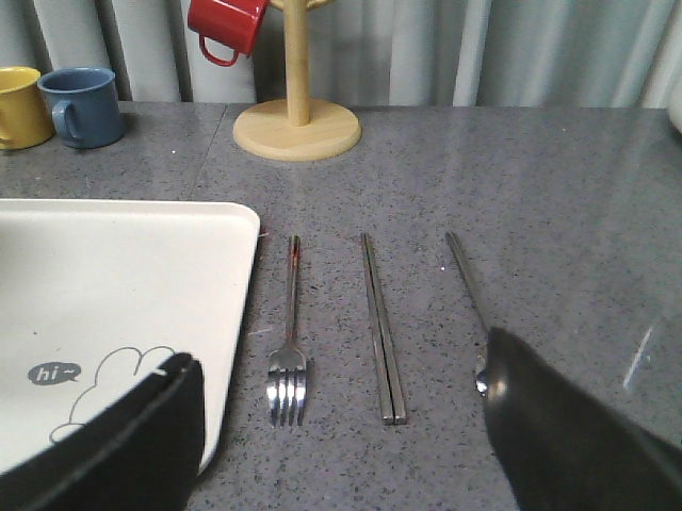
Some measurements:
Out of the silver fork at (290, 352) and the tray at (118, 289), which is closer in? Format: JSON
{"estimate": "silver fork"}
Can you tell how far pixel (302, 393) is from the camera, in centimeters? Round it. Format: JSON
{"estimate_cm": 32}
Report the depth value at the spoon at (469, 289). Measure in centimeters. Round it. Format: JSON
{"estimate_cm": 40}
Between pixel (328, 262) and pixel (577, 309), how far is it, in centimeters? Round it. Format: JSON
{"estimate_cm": 19}
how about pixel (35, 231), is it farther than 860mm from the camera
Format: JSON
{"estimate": false}
